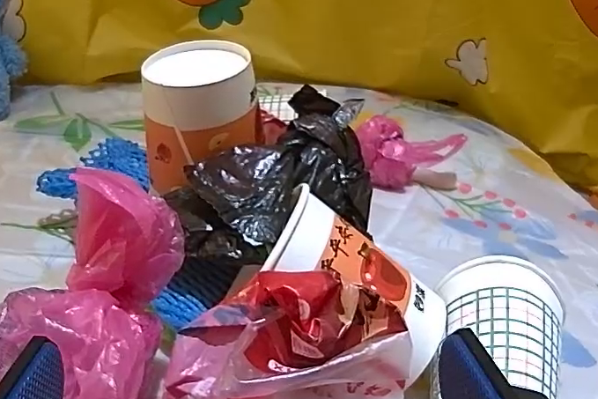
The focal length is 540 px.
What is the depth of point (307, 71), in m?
0.622
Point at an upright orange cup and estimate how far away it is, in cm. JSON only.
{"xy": [200, 115], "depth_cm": 23.9}
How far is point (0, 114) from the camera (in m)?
0.469
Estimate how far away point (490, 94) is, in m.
0.595
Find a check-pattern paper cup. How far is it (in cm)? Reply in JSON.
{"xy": [499, 336], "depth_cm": 19.0}
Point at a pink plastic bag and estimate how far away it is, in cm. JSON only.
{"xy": [92, 345], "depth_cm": 15.7}
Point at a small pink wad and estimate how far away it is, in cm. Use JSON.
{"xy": [391, 151], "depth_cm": 42.4}
